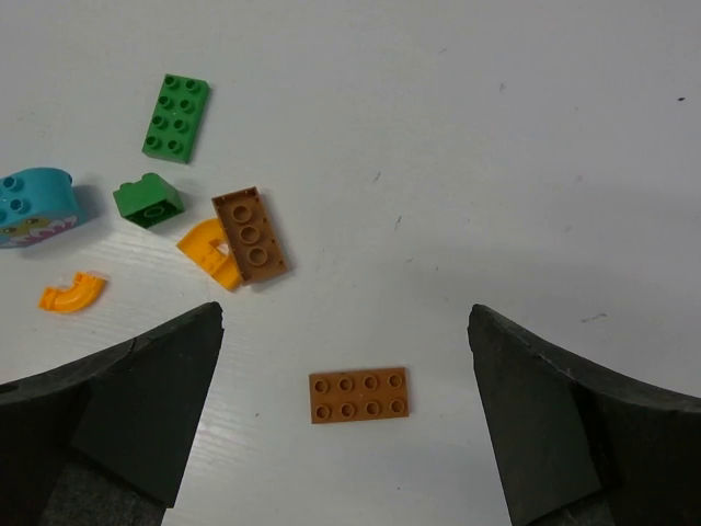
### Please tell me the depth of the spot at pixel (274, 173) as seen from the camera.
approx. 31.3 centimeters

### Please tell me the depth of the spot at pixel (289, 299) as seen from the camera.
approx. 29.7 centimeters

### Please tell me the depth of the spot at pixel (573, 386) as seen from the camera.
approx. 7.9 centimeters

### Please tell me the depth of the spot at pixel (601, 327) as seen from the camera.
approx. 29.3 centimeters

